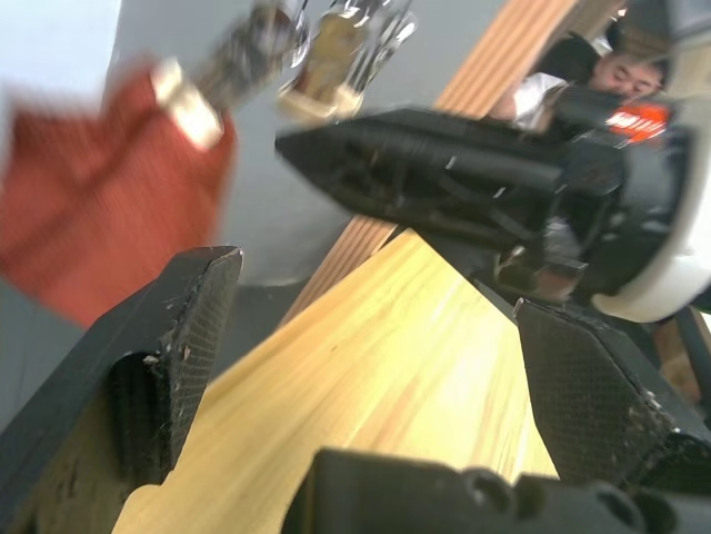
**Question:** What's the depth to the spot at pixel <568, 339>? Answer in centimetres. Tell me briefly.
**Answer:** From the lens, the spot at pixel <568, 339> is about 8.5 centimetres away.

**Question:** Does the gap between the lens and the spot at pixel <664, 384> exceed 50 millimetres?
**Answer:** yes

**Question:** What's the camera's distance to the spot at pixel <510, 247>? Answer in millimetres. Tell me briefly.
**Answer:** The range from the camera to the spot at pixel <510, 247> is 110 millimetres.

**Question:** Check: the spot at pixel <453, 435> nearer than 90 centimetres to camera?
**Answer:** yes

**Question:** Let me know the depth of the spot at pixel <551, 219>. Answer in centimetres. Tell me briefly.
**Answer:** Seen from the camera, the spot at pixel <551, 219> lies at a depth of 10.4 centimetres.

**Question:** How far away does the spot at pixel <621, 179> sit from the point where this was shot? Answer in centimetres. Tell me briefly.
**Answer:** The camera sees the spot at pixel <621, 179> at a depth of 10.5 centimetres.

